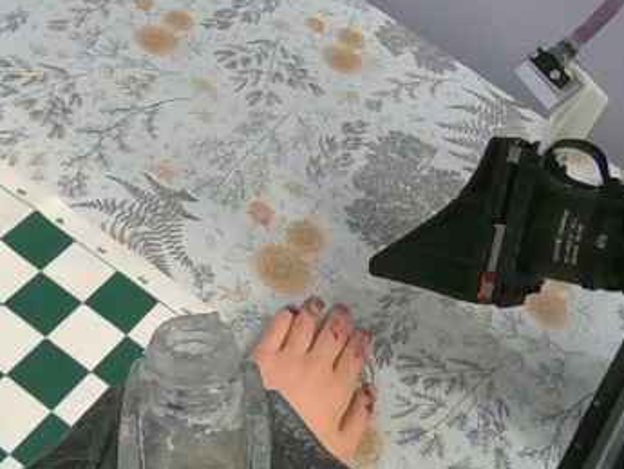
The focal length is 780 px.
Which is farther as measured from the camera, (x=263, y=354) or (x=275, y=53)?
(x=275, y=53)

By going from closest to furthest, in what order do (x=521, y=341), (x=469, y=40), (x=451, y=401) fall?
(x=451, y=401) → (x=521, y=341) → (x=469, y=40)

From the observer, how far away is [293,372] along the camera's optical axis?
18.81 inches

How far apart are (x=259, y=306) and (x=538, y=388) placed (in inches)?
8.50

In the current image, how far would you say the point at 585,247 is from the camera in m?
0.464

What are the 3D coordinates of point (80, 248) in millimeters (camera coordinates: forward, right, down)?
(528, -162, 10)

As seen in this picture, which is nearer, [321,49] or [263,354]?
[263,354]

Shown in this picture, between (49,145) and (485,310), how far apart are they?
0.360 metres

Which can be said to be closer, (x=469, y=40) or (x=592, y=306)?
(x=592, y=306)

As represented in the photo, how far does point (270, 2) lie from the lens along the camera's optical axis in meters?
0.805

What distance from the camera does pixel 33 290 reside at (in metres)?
0.493

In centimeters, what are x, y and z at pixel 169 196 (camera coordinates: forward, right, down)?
(59.0, -11.0, -2.9)

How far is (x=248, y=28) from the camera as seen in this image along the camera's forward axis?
76.6 cm

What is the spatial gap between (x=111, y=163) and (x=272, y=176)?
0.430ft

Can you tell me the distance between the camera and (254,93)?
70.4 cm

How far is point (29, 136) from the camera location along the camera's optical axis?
1.905 ft

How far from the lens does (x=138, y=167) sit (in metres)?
0.598

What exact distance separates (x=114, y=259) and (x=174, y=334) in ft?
1.460

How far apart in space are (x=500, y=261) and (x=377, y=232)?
175 mm

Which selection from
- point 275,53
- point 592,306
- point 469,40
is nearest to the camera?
point 592,306

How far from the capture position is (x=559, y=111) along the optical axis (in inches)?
18.98

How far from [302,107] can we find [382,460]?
0.337m

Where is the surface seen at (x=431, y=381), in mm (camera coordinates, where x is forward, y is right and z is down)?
(560, 83, 105)
